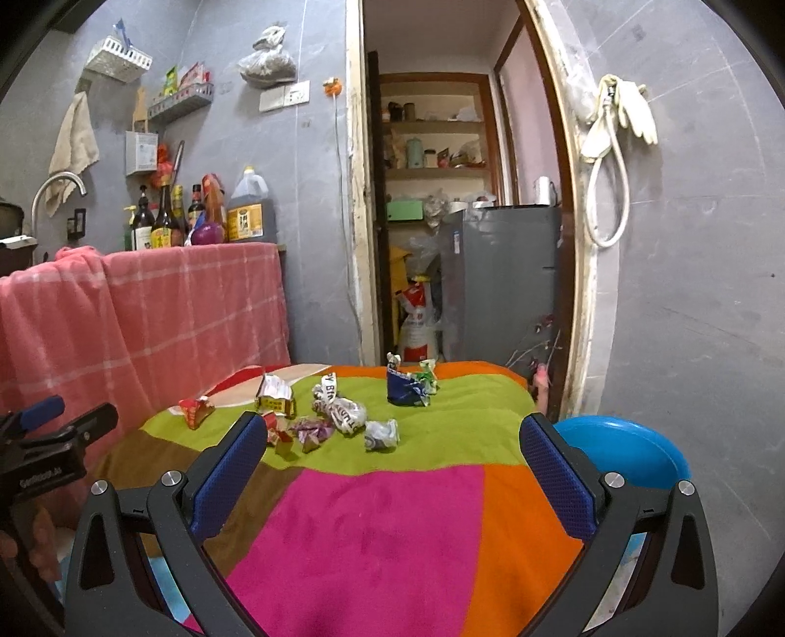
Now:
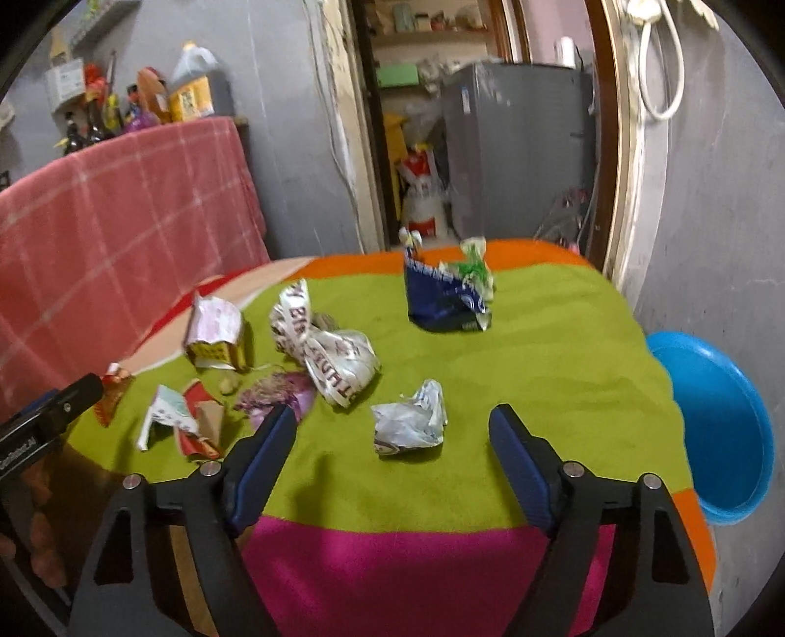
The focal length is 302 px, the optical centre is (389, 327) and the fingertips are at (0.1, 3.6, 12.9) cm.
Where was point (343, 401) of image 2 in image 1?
[350, 429]
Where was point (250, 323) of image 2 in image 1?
[294, 394]
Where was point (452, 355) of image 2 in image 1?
[406, 415]
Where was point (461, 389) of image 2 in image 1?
[409, 427]
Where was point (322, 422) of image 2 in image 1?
[337, 440]
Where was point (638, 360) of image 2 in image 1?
[506, 416]
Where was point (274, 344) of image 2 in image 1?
[311, 405]
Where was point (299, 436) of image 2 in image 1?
[324, 444]
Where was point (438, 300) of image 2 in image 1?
[402, 389]
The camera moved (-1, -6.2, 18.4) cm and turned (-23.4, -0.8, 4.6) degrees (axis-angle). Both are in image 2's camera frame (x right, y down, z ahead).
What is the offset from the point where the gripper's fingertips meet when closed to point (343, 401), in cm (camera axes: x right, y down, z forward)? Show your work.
Same point in image 1: (350, 429)
Lens distortion: too large to triangulate
Depth ≈ 16.5 cm
Right of the camera ≈ -2.6 cm
Down from the camera ≈ 4.2 cm
Offset = (right, down, depth) − fingertips = (-2.6, 4.2, 16.5) − (0.1, 3.6, 12.9) = (-2.7, 0.6, 3.6) cm
Between the fingers? no
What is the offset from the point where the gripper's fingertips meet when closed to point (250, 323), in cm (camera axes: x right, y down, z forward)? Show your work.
Same point in image 1: (294, 394)
Lens distortion: too large to triangulate
Depth ≈ 24.4 cm
Right of the camera ≈ -12.1 cm
Down from the camera ≈ -0.3 cm
Offset = (right, down, depth) − fingertips = (-12.1, -0.3, 24.4) − (0.1, 3.6, 12.9) = (-12.2, -3.9, 11.5) cm
Between the fingers? no
